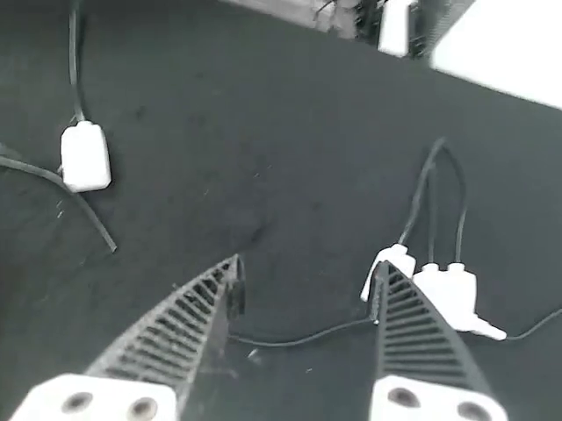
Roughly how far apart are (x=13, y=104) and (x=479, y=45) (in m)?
0.666

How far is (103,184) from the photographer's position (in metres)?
0.326

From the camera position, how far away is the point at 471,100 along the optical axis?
16.50 inches

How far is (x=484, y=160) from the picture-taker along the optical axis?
0.404 m

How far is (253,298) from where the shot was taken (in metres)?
0.332

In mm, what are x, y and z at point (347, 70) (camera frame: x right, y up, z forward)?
(71, 136, 402)

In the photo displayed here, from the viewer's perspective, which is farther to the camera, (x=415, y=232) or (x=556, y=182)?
(x=556, y=182)

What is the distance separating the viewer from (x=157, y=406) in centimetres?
7.3

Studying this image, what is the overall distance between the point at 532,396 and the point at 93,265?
395mm

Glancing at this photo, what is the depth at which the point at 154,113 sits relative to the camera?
35.5cm

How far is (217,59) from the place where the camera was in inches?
14.96

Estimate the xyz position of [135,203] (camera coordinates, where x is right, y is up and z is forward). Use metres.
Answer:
(-0.117, 0.002, 0.333)

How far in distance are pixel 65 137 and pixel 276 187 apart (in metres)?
0.175

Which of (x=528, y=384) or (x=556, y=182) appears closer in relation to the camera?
(x=528, y=384)

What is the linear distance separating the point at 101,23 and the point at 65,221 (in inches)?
7.36

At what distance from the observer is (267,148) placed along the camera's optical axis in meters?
0.366

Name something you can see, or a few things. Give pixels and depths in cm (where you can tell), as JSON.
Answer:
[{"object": "thin black cable", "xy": [299, 341]}, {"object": "loose black lead", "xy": [94, 217], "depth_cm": 32.3}, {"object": "white socket", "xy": [86, 155], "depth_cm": 31.8}, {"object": "black mat", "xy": [290, 175], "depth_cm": 36.4}]
